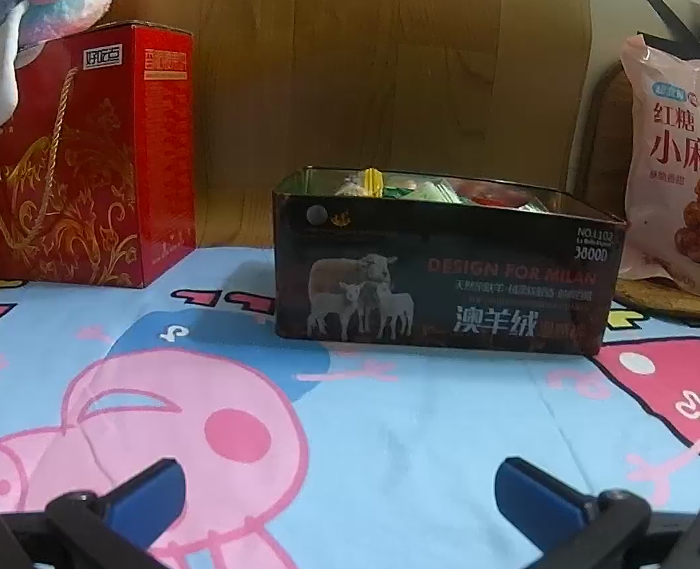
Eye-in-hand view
Operator: Distance of the surface at x=48, y=44 from the lens?
Robot: 28.0 cm
Operator: How distant is the cartoon-pig bedsheet near x=401, y=423 from the pastel plush toy near x=29, y=4?
Robot: 36.7 cm
Operator: Depth to the dark open tin box near x=445, y=284, please.
Robot: 26.1 cm
Operator: Distance of the red gift box near x=76, y=157 from the lens?
Robot: 31.0 cm
Operator: For the pastel plush toy near x=29, y=4 and the cartoon-pig bedsheet near x=401, y=423, which is farther from the camera?
Robot: the pastel plush toy
